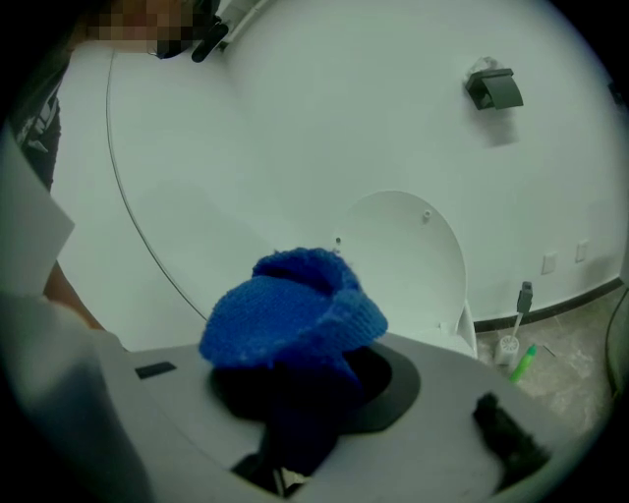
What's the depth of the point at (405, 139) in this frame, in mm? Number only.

430

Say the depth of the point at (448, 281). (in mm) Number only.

275

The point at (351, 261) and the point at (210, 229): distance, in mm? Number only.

608

